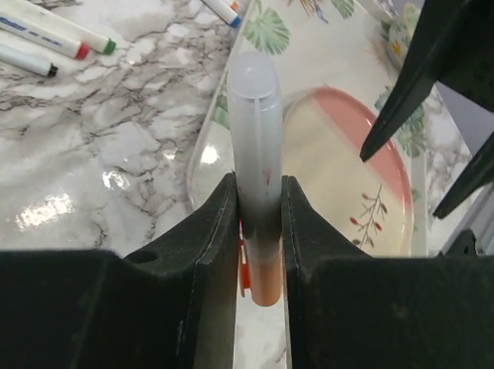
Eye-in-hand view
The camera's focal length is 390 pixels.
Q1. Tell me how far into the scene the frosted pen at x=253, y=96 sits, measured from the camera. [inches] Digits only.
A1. 4

